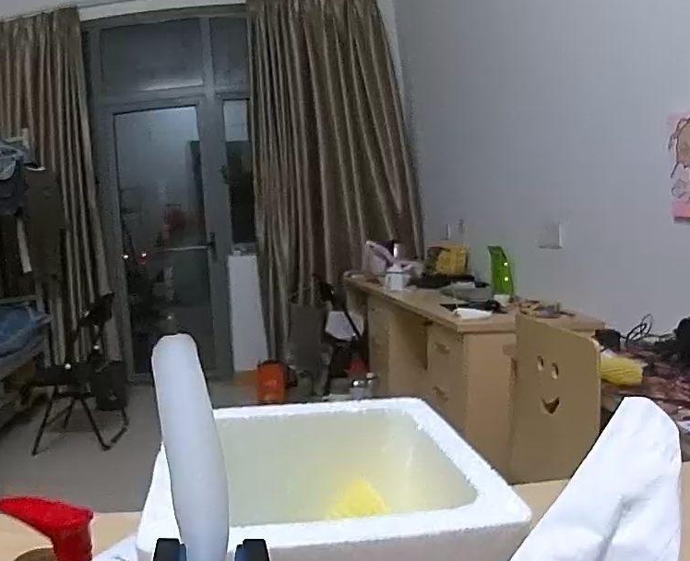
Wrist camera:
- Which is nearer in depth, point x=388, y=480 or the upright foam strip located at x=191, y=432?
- the upright foam strip located at x=191, y=432
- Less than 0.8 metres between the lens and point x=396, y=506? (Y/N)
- Y
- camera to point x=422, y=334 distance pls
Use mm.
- ~2538 millimetres
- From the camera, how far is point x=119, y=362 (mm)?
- ~3295 millimetres
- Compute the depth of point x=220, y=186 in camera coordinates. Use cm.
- ~380.4 centimetres
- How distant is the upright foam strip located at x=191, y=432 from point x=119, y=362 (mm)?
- ~3477 millimetres
